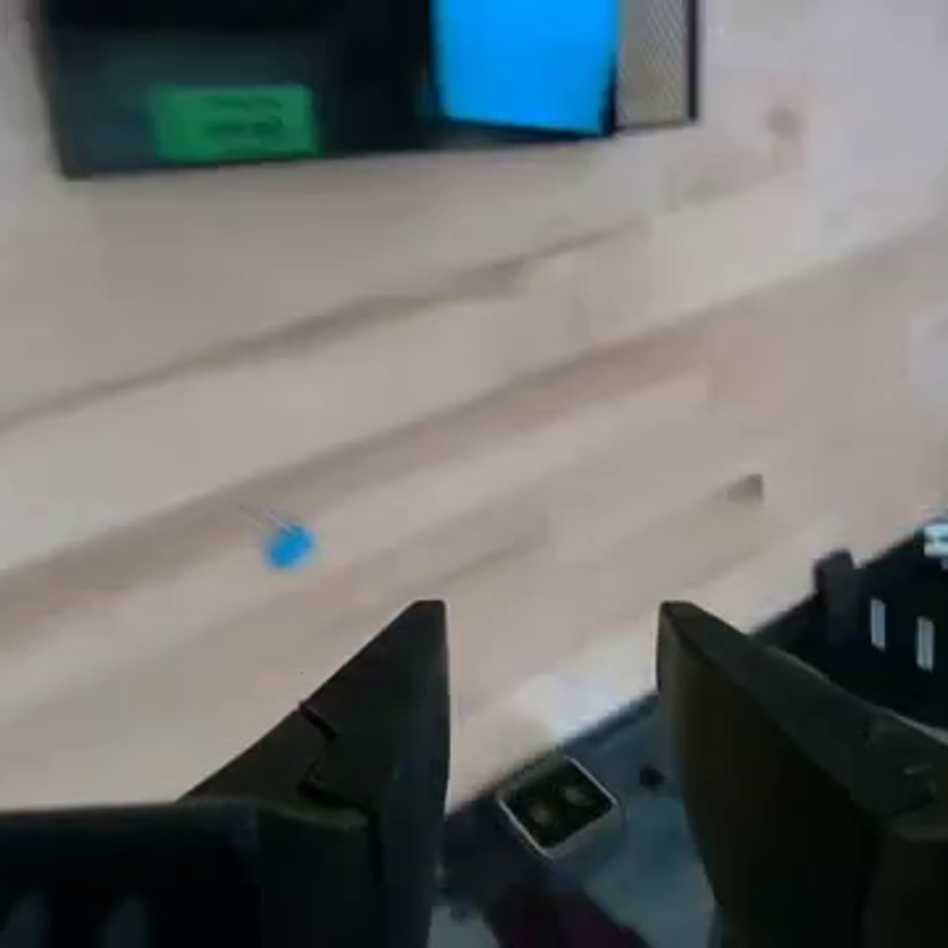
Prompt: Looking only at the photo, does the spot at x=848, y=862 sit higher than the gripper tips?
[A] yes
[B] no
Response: B

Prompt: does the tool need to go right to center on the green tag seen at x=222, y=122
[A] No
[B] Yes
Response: A

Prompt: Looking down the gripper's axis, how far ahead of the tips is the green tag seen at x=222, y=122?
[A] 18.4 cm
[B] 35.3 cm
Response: A

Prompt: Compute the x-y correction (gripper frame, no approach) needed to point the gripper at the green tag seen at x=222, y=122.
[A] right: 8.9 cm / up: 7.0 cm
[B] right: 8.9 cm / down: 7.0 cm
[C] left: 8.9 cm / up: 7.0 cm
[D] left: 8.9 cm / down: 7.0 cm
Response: C

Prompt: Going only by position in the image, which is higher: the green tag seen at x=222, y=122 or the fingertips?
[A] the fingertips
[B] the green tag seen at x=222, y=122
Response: B

